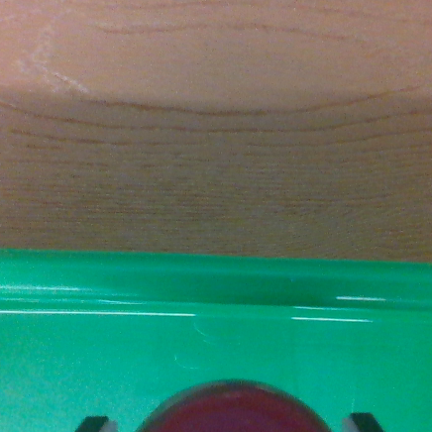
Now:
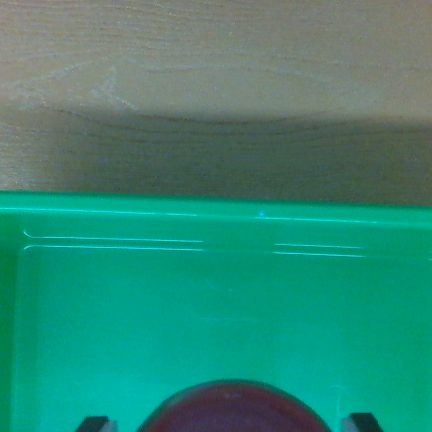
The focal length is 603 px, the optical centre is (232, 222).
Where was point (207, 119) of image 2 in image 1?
[199, 107]
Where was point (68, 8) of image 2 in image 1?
out of view
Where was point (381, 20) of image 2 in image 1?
out of view
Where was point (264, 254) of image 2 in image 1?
[289, 320]
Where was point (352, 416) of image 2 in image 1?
on the gripper
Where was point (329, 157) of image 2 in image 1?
[391, 166]
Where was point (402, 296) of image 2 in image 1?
out of view
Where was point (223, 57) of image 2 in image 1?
[224, 9]
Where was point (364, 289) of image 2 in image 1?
out of view
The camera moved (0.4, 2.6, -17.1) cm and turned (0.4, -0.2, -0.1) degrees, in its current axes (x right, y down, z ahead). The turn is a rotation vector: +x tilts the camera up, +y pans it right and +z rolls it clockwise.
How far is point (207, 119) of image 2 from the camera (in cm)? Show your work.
In image 1: (199, 107)
Lens distortion: small
Corrected for the turn = (199, 107) rotated by (-0.4, 0.2, 0.1) degrees = (201, 111)
Disparity in y = 111 - 119 = -8 px, too small to triangulate
Depth ~ 46.7 cm
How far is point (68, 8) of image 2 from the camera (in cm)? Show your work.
In image 1: out of view, so can't triangulate
Depth ~ 46.6 cm
